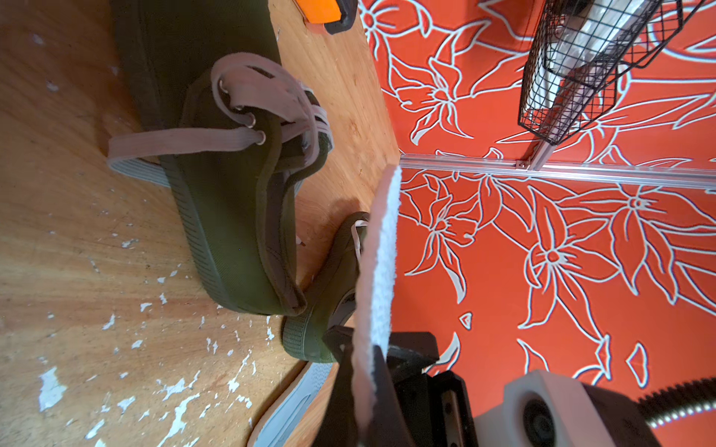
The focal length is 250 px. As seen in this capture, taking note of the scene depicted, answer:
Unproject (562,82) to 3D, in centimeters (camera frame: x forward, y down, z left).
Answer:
(32.8, -16.4, -26.2)

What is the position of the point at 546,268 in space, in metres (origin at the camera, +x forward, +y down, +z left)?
(0.681, 0.132, -0.500)

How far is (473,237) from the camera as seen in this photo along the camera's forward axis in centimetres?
76.1

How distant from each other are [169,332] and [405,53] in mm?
553

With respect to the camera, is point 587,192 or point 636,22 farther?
point 587,192

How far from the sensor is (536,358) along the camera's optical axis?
631 millimetres

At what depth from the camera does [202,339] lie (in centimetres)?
20.8

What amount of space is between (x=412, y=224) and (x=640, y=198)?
23.51 inches

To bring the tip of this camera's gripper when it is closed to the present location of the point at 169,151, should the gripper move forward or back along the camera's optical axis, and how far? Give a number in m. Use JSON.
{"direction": "forward", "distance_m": 0.028}

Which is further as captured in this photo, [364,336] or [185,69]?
[185,69]

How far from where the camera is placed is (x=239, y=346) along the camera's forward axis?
0.249 meters

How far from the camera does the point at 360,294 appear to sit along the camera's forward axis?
3.33 inches

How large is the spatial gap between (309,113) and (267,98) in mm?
25

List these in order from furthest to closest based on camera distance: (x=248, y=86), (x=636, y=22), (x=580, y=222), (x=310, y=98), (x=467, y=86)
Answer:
(x=580, y=222)
(x=467, y=86)
(x=636, y=22)
(x=310, y=98)
(x=248, y=86)

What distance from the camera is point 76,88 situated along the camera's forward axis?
12.5 cm

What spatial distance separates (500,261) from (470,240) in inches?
3.79

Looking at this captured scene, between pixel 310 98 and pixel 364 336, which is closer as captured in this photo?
pixel 364 336

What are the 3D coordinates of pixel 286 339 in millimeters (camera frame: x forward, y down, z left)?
(301, 138, 90)

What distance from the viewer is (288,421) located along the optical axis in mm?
332

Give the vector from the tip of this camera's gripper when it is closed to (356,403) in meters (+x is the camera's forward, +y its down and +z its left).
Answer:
(-0.029, -0.004, 0.002)

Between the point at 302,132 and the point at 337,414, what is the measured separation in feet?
0.467

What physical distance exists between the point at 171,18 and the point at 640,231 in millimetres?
971

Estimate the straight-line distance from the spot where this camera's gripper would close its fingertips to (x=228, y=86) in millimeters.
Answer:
144

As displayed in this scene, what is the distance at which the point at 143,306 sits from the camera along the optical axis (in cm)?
16.4

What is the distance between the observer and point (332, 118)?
0.373 metres

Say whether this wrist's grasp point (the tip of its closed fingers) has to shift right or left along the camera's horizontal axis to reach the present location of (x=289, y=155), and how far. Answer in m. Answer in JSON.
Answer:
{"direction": "left", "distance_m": 0.049}

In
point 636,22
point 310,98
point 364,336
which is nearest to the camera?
point 364,336
